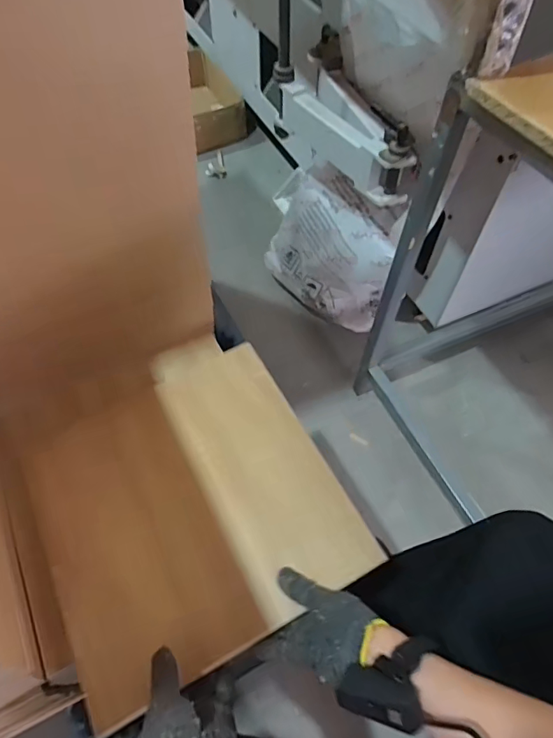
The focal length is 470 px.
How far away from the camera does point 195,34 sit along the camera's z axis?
2196mm

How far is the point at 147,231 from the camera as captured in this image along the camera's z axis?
2.564ft

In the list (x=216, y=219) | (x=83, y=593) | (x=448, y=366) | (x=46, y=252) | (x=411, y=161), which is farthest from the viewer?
(x=216, y=219)

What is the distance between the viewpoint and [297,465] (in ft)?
2.069

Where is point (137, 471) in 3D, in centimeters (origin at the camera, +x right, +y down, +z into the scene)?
(-18.8, 13.9, 63.5)

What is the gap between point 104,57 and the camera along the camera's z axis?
720mm

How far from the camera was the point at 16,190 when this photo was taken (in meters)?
0.697

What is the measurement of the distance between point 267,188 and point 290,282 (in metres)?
0.729

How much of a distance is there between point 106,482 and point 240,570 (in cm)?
21.3

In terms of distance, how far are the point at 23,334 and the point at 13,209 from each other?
0.611ft

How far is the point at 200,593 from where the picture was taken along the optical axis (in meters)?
0.556

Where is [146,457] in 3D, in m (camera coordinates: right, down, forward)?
(-0.180, 0.122, 0.649)

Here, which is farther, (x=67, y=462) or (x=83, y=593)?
(x=67, y=462)

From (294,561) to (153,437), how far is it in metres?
0.259

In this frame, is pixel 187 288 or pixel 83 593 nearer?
pixel 83 593

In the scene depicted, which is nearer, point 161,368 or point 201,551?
point 201,551

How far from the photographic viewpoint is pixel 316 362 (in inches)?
49.46

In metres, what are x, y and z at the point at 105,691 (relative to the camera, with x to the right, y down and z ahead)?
(-0.180, 0.339, 0.495)

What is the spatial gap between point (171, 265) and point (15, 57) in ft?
1.168

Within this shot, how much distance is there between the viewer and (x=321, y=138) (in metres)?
1.091

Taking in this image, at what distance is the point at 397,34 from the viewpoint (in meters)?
0.884

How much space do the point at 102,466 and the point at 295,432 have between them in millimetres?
267

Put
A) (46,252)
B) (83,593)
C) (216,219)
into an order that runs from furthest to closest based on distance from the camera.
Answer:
1. (216,219)
2. (46,252)
3. (83,593)
